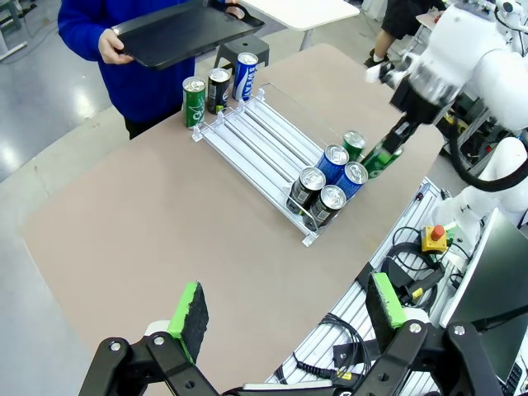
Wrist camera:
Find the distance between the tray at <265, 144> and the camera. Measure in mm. Approx. 734 mm.
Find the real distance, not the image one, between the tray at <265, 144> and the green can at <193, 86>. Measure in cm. Approx. 22.9 cm.
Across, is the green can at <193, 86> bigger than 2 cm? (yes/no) Yes.
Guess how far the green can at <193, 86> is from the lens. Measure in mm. Approx. 614 mm.
